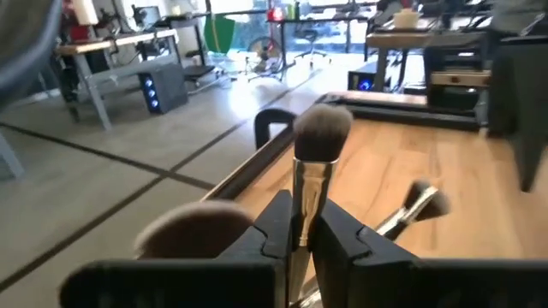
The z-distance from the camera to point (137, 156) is 231 centimetres.
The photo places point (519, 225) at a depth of 30 centimetres.
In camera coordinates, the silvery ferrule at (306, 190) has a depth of 8 centimetres.
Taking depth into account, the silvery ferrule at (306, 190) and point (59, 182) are 257 centimetres apart.
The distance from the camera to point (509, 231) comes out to 30 centimetres.
